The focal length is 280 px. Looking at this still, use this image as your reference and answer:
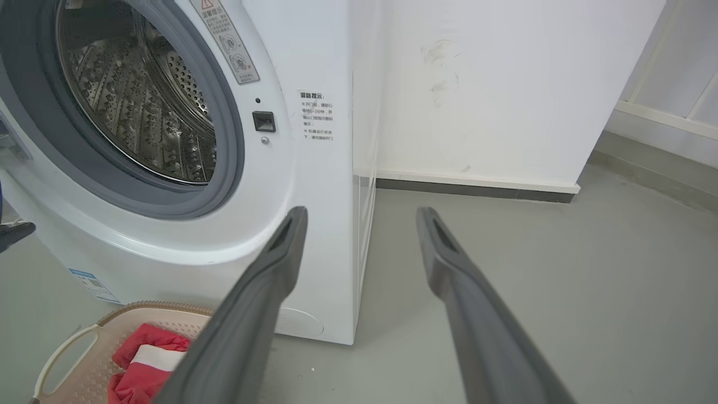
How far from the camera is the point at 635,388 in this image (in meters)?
0.492

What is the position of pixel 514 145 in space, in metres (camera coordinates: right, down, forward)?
(0.488, -0.163, 0.848)

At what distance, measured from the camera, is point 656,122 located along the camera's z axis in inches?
43.69

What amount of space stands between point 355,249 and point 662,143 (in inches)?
60.65

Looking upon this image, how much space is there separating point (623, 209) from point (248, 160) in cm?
120.2

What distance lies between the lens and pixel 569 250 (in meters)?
0.774

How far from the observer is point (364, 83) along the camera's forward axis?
0.328m

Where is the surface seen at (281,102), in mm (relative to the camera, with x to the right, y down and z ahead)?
(-77, -97, 283)

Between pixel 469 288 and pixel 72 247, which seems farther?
pixel 72 247

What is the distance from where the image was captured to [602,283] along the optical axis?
0.686 meters

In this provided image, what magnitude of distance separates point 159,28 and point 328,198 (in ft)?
0.769

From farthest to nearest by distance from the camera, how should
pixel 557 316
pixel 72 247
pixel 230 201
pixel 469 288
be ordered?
pixel 557 316
pixel 72 247
pixel 230 201
pixel 469 288

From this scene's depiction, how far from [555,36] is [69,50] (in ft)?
3.258

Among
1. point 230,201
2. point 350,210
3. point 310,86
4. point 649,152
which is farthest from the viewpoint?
point 649,152

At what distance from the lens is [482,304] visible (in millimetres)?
72

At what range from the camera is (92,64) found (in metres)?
0.477

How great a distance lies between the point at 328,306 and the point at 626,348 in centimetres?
64.3

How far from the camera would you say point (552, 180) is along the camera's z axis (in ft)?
2.946

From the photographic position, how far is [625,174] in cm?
107.8

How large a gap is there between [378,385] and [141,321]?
45.9cm

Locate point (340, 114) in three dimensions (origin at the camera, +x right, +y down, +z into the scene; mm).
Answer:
(-16, -80, 264)

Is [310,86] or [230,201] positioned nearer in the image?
[310,86]

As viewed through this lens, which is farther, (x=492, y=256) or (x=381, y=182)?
(x=381, y=182)
